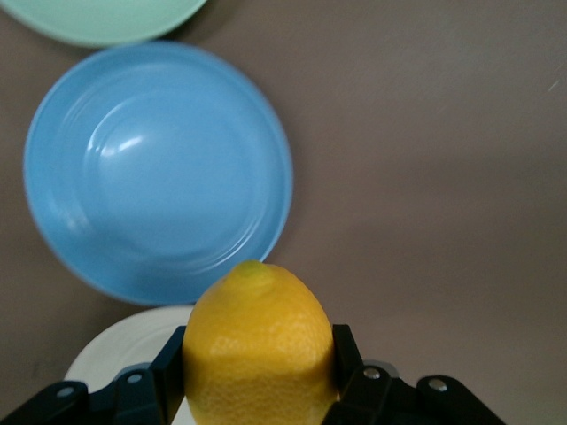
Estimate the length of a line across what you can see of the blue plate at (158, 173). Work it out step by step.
Actual span ≈ 19.7 cm
Edge pixels: (45, 238), (267, 102)
Apparent span = √((267 − 45)² + (238 − 102)²) = 260 px
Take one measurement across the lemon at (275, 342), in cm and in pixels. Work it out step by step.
Actual span ≈ 5.7 cm
Edge pixels: (183, 342), (332, 342)
Apparent span = 332 − 183 = 149 px
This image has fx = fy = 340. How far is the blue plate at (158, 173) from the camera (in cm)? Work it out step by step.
Distance = focal length × actual span ÷ apparent span = 340 × 19.7 ÷ 260 = 25.8 cm
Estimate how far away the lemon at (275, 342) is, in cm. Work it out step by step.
Distance = focal length × actual span ÷ apparent span = 340 × 5.7 ÷ 149 = 13.0 cm
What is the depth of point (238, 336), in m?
0.12
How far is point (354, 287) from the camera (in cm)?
30.4
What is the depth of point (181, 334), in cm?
14.4
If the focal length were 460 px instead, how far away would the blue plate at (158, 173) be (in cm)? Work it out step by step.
Distance = focal length × actual span ÷ apparent span = 460 × 19.7 ÷ 260 = 34.9 cm
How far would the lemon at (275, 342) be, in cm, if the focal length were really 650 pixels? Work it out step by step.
Distance = focal length × actual span ÷ apparent span = 650 × 5.7 ÷ 149 = 24.9 cm
